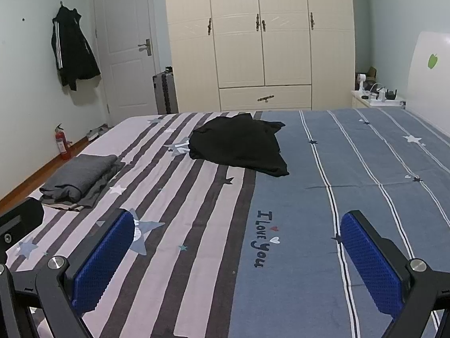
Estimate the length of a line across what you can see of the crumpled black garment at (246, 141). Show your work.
Actual size ≈ 37.6 cm
Endpoints: (194, 130), (280, 149)
Size in the image = √((280 − 194)² + (149 − 130)²) = 88 px
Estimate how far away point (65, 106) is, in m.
2.264
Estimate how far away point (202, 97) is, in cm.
214.6
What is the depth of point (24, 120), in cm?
170.4
